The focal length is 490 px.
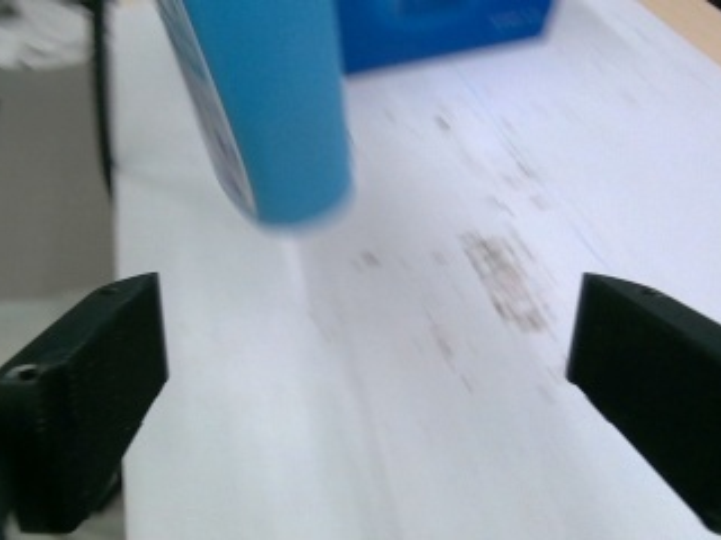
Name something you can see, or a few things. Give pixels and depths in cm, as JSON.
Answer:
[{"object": "bottle", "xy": [266, 102], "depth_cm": 11.7}]

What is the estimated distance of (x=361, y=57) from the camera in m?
0.41

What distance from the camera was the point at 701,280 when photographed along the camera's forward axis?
0.31m

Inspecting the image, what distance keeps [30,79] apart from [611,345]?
1962 millimetres

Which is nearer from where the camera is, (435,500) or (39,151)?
(435,500)

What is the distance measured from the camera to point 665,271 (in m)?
0.32

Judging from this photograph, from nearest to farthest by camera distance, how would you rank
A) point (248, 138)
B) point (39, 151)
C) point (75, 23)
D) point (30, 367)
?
point (30, 367) → point (248, 138) → point (39, 151) → point (75, 23)

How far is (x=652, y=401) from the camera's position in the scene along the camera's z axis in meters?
0.08

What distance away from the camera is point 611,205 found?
13.56 inches

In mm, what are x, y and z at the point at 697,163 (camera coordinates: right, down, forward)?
(239, -76, 367)

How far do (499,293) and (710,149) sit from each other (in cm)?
21.1

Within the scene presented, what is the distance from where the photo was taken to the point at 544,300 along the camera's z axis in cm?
30.2

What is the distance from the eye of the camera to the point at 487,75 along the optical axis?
0.42m

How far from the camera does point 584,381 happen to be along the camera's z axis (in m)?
0.10

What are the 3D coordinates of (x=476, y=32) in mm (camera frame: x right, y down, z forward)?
(98, -204, 427)

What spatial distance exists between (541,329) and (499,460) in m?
0.08

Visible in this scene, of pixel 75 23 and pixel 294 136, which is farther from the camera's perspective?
pixel 75 23

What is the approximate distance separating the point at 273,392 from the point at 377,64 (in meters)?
0.30
